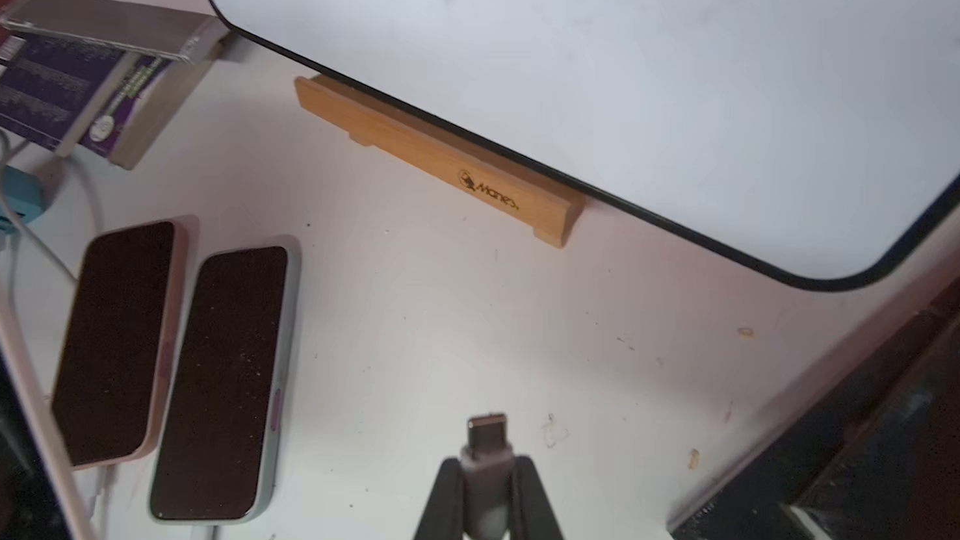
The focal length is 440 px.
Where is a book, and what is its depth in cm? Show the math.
Location: (45, 83)
Opposite edges: (20, 135), (67, 39)
Span in pixels = sqrt((67 - 20)**2 + (135 - 39)**2) = 107 px
Real span ~ 9.4 cm
Depth = focal length * real span / span in pixels = 440 * 9.4 / 107 = 38.7 cm
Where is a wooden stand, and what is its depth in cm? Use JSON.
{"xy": [491, 178], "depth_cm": 21.2}
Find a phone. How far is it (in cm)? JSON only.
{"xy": [223, 422], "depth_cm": 25.5}
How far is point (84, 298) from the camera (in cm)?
30.4
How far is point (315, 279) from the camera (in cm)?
28.5
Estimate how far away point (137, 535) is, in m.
0.250
